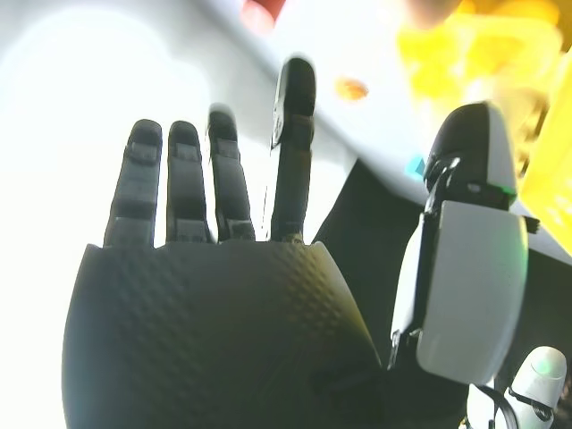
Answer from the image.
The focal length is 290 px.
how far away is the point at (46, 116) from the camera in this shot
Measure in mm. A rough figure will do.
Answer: 361 millimeters.
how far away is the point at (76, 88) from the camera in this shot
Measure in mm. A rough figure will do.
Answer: 376 millimeters.
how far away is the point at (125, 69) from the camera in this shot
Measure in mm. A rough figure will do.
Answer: 406 millimeters.
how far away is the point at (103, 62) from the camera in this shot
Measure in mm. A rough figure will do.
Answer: 388 millimeters.
